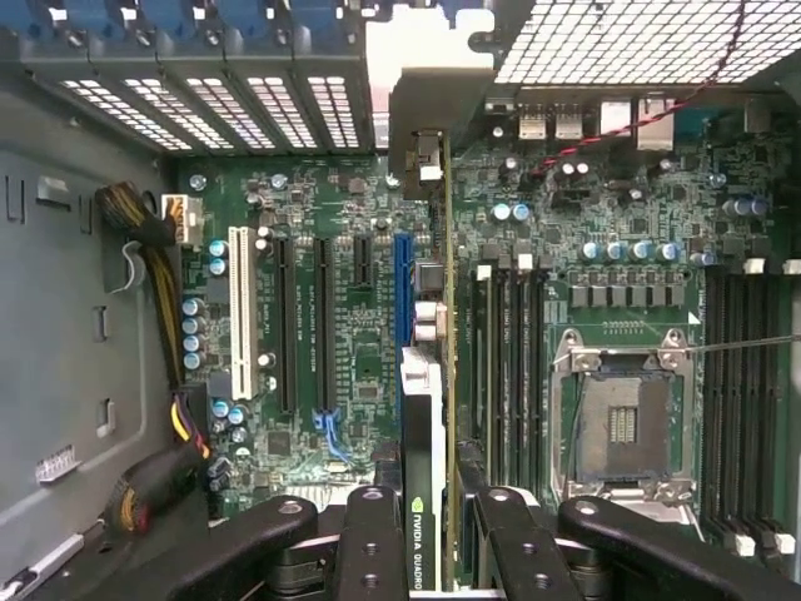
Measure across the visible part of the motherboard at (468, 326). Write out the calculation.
Real size ≈ 31.1 cm
Edges: (185, 320), (782, 333)
Size in the image = sqrt((782 - 185)^2 + (333 - 320)^2) = 597 px
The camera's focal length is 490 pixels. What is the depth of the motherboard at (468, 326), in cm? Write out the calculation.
Distance from the camera = focal length * real size / size in the image = 490 * 31.1 / 597 = 25.5 cm
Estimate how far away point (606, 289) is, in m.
0.26
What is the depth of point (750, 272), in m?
0.24
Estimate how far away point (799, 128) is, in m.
0.25
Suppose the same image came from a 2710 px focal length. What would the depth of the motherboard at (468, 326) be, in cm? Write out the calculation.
Distance from the camera = focal length * real size / size in the image = 2710 * 31.1 / 597 = 141.2 cm
